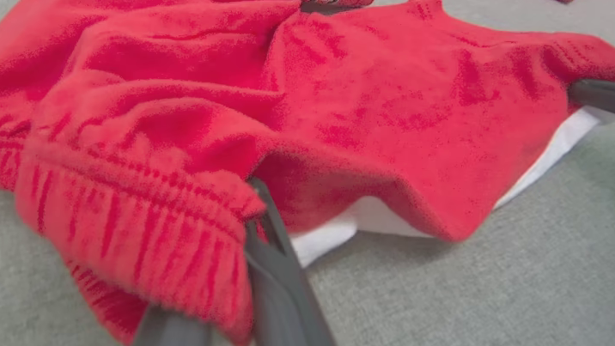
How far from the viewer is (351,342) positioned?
5.63 inches

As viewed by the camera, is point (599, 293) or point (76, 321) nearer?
point (76, 321)

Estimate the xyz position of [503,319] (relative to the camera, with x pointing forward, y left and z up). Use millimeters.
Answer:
(165, -70, -53)

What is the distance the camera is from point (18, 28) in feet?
0.473

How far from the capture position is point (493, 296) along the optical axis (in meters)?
0.171

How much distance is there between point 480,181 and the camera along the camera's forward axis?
202 mm

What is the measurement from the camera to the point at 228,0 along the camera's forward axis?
0.739 ft

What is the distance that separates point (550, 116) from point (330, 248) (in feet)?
0.500

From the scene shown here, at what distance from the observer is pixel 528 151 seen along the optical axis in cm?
22.6

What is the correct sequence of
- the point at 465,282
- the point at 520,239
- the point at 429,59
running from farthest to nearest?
the point at 429,59
the point at 520,239
the point at 465,282

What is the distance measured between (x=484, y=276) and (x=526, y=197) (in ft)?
0.190

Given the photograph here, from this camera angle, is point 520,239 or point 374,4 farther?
point 374,4

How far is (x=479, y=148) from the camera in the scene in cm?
21.7

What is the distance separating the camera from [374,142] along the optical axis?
7.86 inches

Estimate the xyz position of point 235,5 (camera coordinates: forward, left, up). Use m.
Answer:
(0.199, 0.034, 0.081)

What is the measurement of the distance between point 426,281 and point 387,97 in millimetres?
92

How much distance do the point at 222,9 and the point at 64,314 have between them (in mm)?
144

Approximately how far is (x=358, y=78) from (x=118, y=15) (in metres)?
0.116

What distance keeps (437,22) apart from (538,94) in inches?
3.30

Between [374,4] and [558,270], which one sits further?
[374,4]

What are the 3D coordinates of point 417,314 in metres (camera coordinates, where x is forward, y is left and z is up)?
(0.158, -0.038, -0.050)

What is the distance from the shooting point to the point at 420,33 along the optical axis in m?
0.271

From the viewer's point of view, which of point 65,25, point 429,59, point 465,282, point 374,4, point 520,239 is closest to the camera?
point 65,25
